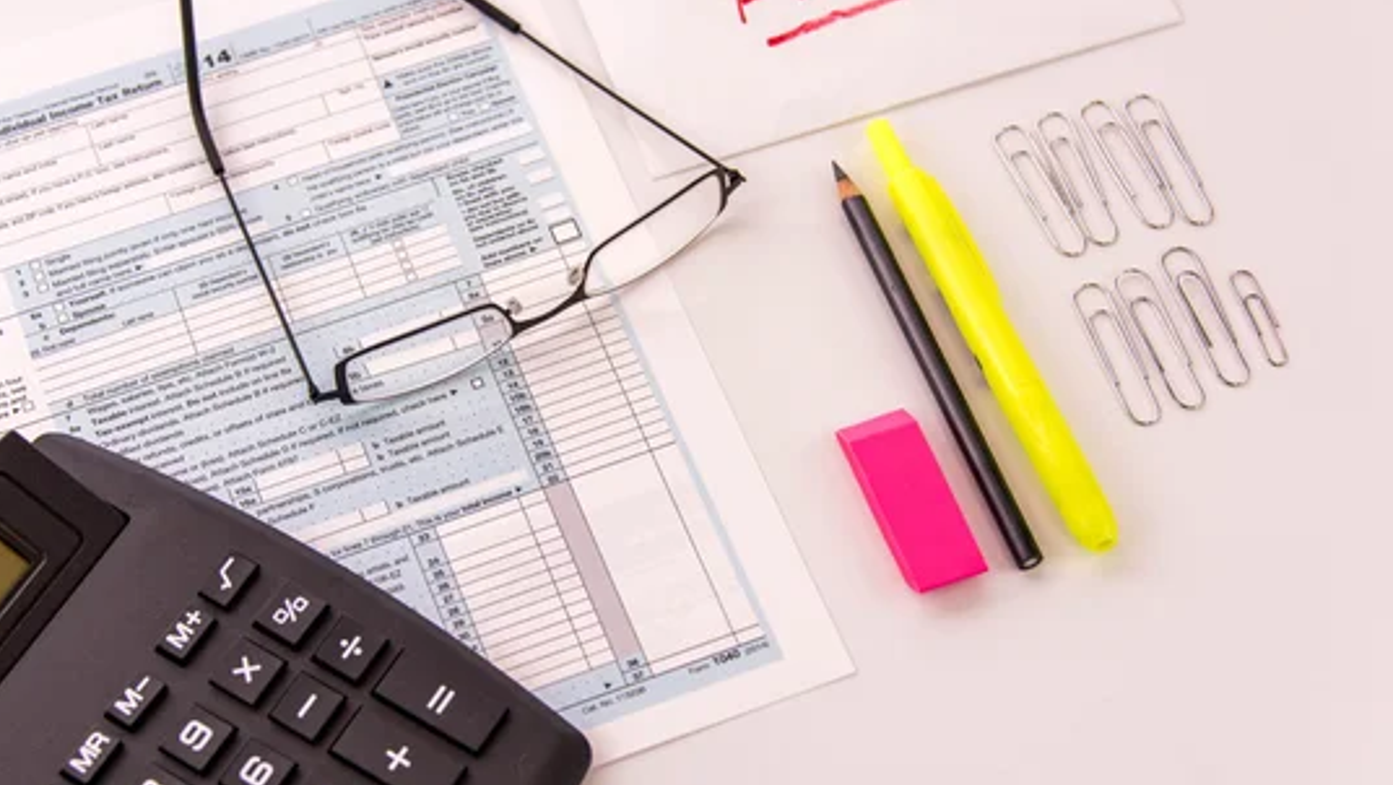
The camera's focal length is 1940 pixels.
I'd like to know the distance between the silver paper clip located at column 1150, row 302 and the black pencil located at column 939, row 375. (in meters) 0.073 m
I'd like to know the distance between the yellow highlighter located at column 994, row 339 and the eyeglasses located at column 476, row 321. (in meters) 0.152 m
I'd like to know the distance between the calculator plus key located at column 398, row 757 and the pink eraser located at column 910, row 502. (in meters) 0.162 m
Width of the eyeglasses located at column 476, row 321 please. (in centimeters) 13.4 cm
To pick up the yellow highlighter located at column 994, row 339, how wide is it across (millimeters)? 13 mm
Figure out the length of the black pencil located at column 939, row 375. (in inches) 5.1 in
